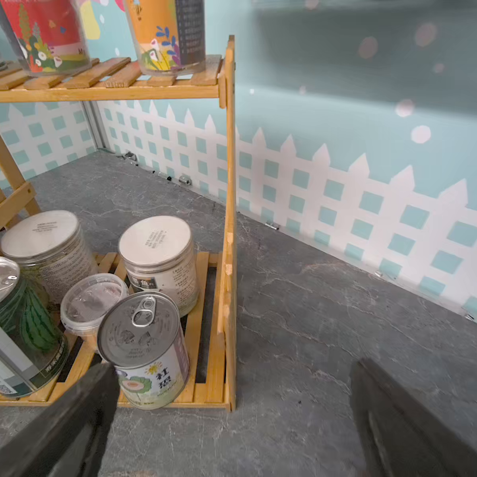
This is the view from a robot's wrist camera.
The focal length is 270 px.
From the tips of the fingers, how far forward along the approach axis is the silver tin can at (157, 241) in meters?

0.211 m.

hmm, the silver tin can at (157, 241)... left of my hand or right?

Left.

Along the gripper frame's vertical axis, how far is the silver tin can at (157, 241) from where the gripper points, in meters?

Down: 0.061 m.

